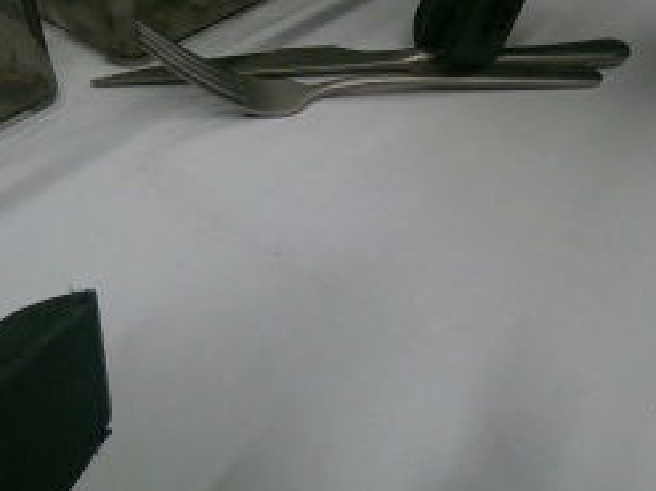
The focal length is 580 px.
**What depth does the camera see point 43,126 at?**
19 centimeters.

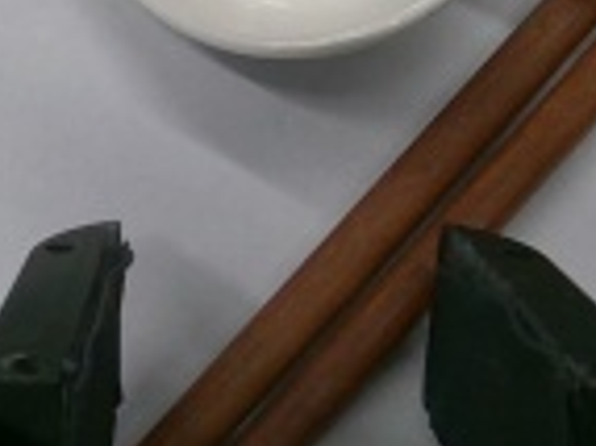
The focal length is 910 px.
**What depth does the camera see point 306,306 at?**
11 centimeters.

